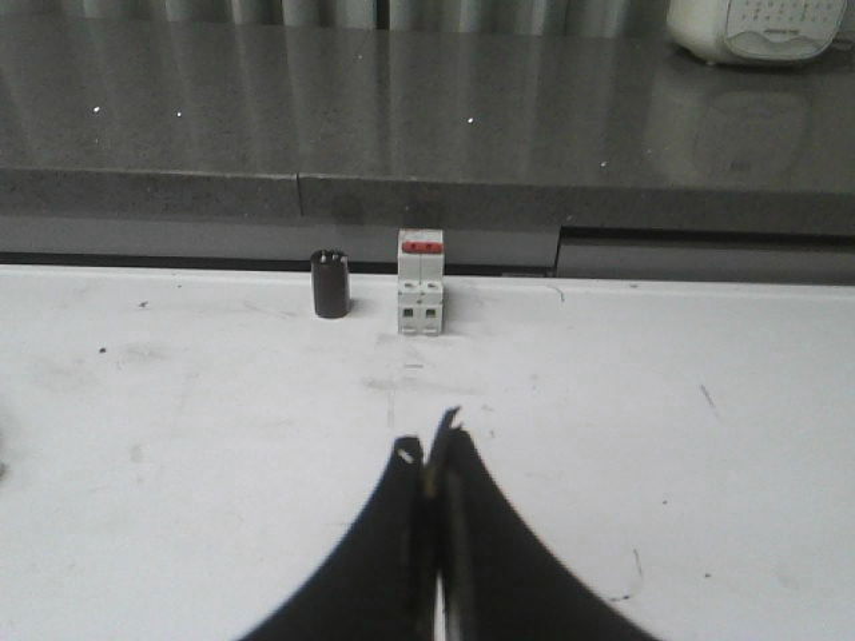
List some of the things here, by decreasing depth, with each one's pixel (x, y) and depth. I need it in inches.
1. black cylinder: [329, 267]; 20.2 in
2. white circuit breaker: [421, 253]; 19.5 in

